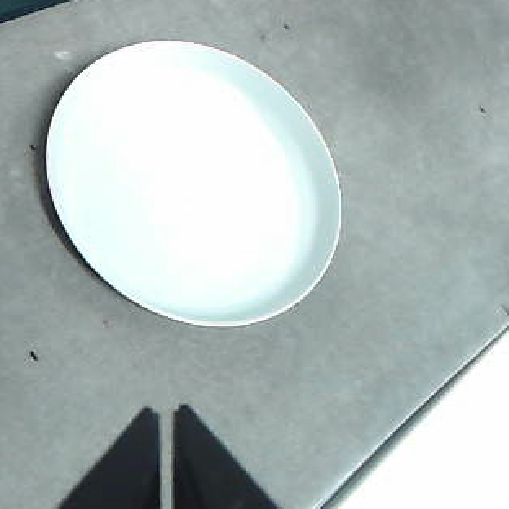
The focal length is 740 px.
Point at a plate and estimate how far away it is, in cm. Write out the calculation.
Pixel: (191, 181)
Edges: (81, 72), (304, 295)
Size in pixels = √((304 − 81)² + (295 − 72)²) = 315 px
Real size ≈ 19.0 cm
Distance = focal length × real size ÷ size in pixels = 740 × 19.0 ÷ 315 = 44.6 cm
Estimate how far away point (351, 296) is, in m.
0.467
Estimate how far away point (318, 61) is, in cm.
53.3
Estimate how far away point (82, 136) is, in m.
0.439
